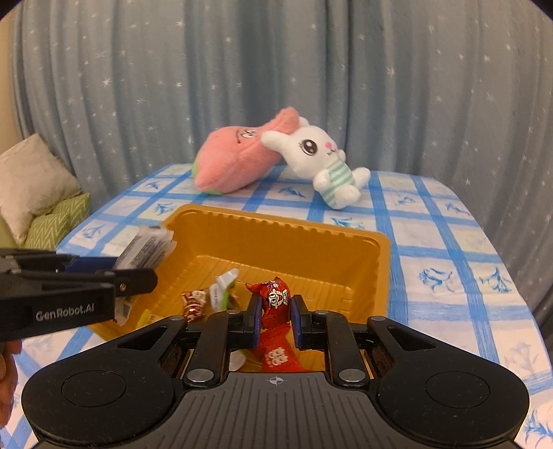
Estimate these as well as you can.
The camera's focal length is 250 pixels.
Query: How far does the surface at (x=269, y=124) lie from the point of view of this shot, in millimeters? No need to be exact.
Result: 432
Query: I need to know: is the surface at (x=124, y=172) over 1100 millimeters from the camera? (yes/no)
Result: No.
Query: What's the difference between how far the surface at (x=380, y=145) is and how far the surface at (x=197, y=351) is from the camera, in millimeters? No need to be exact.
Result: 513
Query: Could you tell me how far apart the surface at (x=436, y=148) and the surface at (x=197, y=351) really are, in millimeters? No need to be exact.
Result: 743
